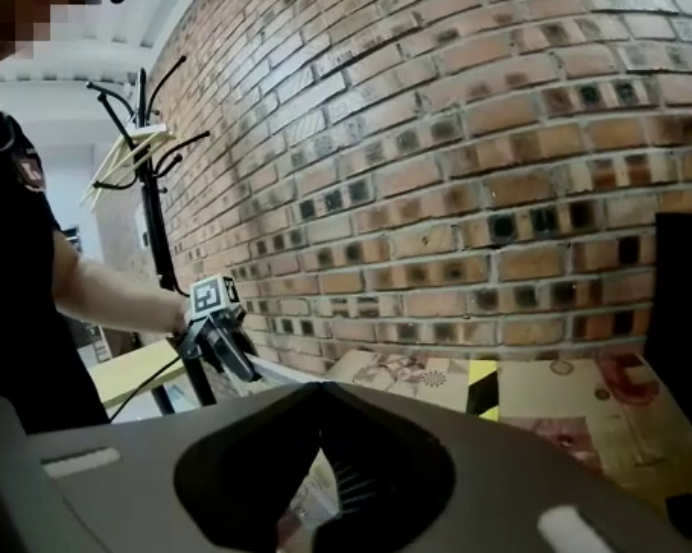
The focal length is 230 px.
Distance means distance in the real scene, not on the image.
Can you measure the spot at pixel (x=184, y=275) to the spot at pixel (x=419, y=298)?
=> 110.4 centimeters
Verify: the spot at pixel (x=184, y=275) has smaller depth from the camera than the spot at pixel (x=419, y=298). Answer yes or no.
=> no
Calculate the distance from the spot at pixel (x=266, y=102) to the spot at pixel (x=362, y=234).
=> 44.7 centimeters
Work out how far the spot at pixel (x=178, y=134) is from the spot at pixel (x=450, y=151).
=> 109.0 centimeters
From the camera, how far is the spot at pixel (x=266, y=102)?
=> 49.7 centimeters
